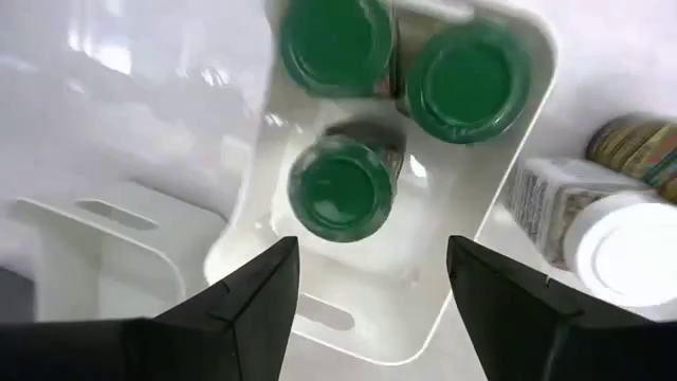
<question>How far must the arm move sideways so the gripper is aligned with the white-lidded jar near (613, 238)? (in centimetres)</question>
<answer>From here, 9.4 centimetres to the right.</answer>
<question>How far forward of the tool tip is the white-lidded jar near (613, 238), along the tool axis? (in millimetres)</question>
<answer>It's 23 millimetres.</answer>
